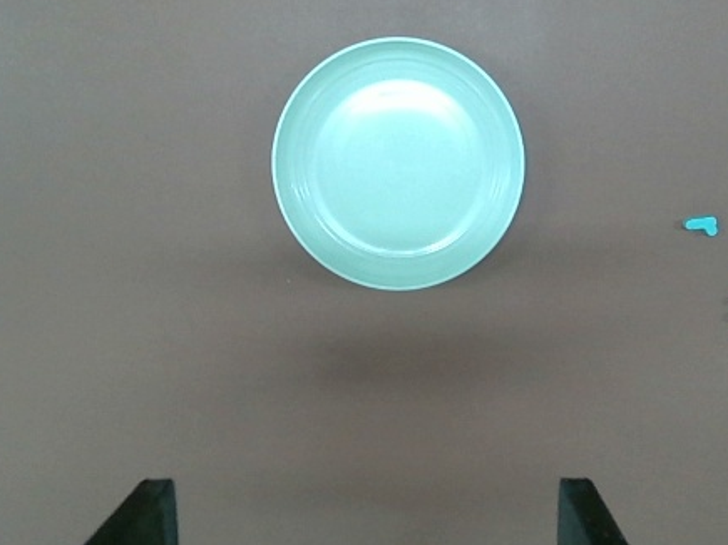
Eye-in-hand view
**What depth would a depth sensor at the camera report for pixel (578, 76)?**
Seen from the camera, pixel (578, 76) lies at a depth of 499 mm.

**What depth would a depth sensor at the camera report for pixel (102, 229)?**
Seen from the camera, pixel (102, 229) lies at a depth of 565 mm.

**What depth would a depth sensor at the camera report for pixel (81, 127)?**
Seen from the camera, pixel (81, 127) lies at a depth of 547 mm.

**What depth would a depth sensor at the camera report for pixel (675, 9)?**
Seen from the camera, pixel (675, 9) lies at a depth of 480 mm.

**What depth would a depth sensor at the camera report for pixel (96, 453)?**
Seen from the camera, pixel (96, 453) lies at a depth of 614 mm.

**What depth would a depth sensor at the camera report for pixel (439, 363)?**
Seen from the camera, pixel (439, 363) lies at a depth of 564 mm.

